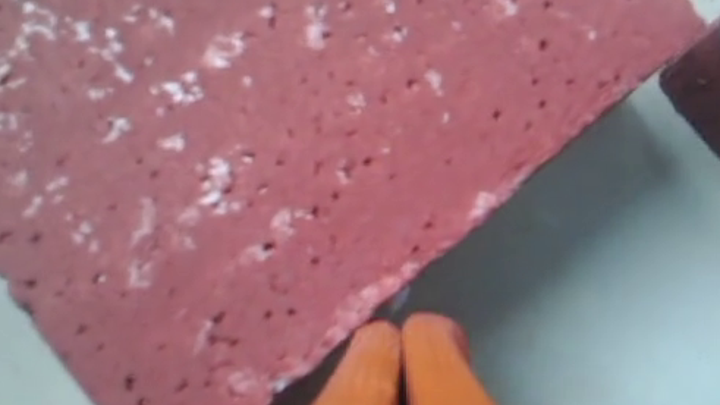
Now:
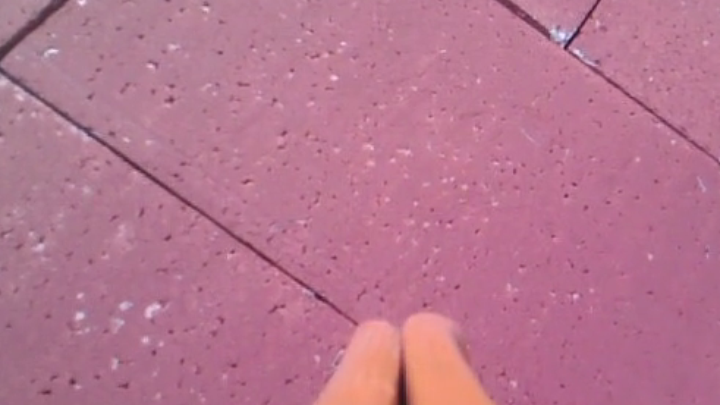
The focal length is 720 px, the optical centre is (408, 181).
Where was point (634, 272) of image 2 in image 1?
out of view
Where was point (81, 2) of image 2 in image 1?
out of view
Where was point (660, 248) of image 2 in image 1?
out of view
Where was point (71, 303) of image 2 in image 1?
out of view
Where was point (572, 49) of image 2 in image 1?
out of view
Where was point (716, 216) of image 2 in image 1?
out of view
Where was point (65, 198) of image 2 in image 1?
out of view
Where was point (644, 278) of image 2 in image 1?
out of view
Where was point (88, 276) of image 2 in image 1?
out of view
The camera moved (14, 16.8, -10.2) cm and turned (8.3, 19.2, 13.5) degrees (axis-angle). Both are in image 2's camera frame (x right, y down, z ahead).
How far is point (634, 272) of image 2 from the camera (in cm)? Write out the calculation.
Match in image 1: out of view, so can't triangulate
Depth by eye ≈ 22.9 cm
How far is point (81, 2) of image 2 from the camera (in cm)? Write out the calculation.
Match in image 1: out of view, so can't triangulate
Depth by eye ≈ 21.0 cm
